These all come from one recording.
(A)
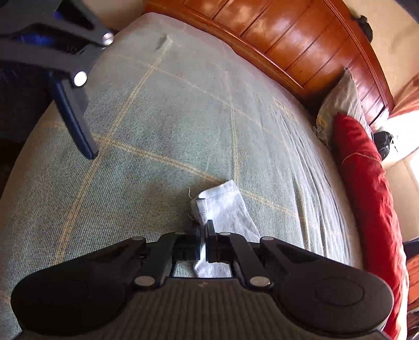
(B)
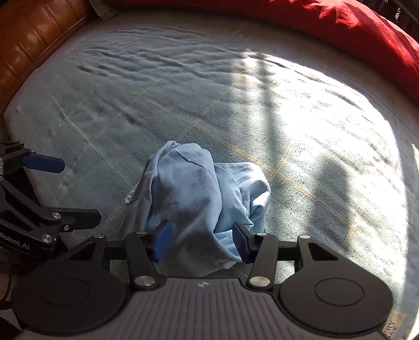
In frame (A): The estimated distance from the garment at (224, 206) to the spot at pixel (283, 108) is 470 millimeters.
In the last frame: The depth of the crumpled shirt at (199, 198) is 204 millimeters.
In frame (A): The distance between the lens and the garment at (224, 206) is 197 millimeters.
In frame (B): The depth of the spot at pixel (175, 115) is 339 millimeters.
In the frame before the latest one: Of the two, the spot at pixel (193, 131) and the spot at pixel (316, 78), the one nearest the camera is the spot at pixel (193, 131).
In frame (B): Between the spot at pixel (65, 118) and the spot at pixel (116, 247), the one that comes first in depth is the spot at pixel (116, 247).
